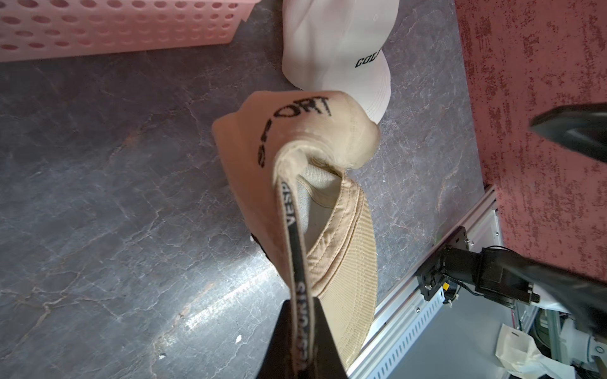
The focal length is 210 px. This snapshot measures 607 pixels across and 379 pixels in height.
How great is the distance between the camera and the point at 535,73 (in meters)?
0.485

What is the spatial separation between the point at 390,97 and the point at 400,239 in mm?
257

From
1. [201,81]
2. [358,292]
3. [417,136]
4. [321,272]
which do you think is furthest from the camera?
[417,136]

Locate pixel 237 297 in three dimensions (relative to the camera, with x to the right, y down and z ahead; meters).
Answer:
(-0.078, 0.127, 0.264)

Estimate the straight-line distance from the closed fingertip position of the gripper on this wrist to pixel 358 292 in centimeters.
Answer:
10.7

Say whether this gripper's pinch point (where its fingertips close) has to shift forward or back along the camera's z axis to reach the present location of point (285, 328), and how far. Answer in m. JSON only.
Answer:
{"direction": "back", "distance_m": 0.022}

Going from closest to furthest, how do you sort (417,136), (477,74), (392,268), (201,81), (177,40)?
1. (177,40)
2. (201,81)
3. (392,268)
4. (417,136)
5. (477,74)

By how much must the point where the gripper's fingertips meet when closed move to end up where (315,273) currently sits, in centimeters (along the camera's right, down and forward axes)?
(1.1, 0.9, 6.3)

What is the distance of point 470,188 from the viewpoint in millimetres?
560

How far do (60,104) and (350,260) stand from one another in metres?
0.284

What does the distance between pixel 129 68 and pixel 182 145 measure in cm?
8.2

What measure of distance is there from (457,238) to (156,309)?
0.598 meters

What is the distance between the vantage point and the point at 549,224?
56.1cm

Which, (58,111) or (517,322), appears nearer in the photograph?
(58,111)

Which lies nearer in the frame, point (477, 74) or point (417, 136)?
point (417, 136)

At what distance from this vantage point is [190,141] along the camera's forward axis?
23.7 centimetres

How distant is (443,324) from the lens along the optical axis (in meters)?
0.495

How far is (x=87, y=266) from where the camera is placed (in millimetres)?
196

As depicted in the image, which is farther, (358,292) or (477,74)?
(477,74)

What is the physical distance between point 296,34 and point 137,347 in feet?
1.172

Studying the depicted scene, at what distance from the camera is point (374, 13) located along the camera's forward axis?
0.767 ft

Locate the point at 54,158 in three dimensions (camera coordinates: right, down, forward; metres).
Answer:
(-0.214, -0.024, 0.185)

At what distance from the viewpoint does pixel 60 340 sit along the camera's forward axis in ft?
0.615

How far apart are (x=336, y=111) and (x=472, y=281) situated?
1.603 feet

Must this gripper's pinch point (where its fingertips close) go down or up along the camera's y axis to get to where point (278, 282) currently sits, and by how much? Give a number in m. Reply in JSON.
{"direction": "down", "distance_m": 0.070}

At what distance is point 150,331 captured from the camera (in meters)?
0.220

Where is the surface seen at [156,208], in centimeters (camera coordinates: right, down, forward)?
(-15.0, 2.0, 22.2)
